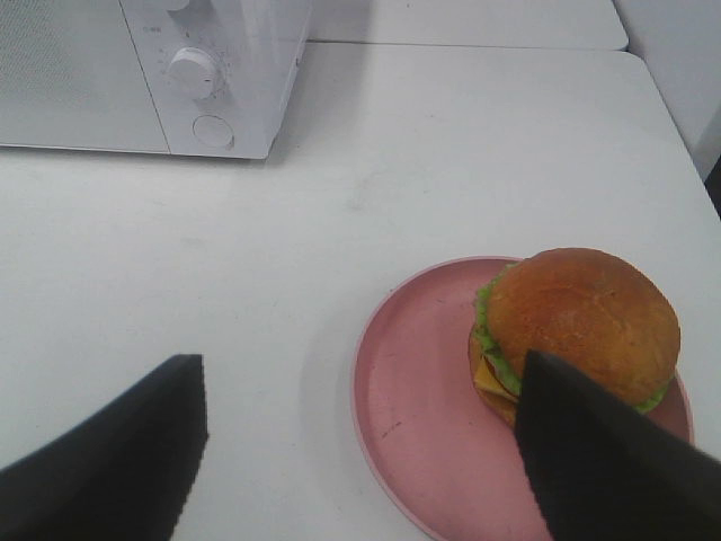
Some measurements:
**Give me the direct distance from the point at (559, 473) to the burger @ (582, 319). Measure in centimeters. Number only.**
21.5

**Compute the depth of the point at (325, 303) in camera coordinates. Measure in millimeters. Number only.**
441

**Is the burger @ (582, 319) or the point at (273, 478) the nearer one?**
burger @ (582, 319)

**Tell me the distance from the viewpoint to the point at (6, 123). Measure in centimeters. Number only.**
52.0

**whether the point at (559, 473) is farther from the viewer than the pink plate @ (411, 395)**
No

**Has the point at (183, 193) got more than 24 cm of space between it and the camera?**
Yes

